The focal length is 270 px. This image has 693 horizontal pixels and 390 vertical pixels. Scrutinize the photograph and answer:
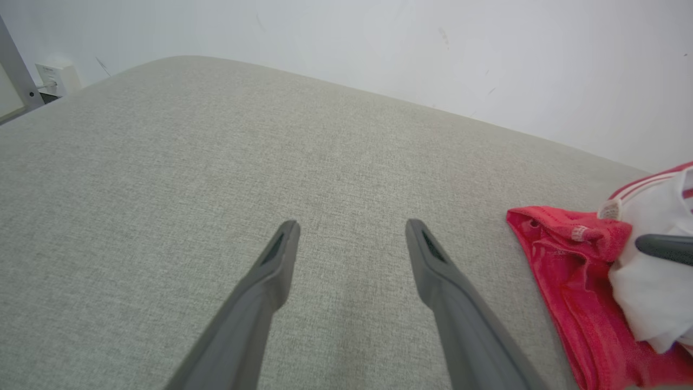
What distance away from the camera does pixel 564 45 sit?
0.57 m

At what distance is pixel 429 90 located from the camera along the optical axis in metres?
0.66

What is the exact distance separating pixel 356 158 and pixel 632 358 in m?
0.22

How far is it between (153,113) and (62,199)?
0.12 metres

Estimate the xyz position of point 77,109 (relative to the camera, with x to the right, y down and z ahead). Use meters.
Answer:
(-0.262, -0.075, 0.249)

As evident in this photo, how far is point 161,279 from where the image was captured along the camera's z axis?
14.5 cm

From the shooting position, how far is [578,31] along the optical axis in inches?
21.55

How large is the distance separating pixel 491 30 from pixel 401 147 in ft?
1.61

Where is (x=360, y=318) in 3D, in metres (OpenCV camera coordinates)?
(0.009, 0.076, 0.152)

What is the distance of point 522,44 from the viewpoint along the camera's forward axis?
1.887 ft

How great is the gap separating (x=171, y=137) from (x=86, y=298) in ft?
0.44

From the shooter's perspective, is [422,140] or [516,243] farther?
[422,140]

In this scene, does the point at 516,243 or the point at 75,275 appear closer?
the point at 75,275

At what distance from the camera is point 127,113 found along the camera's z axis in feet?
0.81

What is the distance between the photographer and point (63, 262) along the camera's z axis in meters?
0.14

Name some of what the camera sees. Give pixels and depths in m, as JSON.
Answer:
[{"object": "garment", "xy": [563, 281], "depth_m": 0.169}]

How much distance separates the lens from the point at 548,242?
0.18m

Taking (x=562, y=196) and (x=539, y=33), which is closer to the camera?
(x=562, y=196)
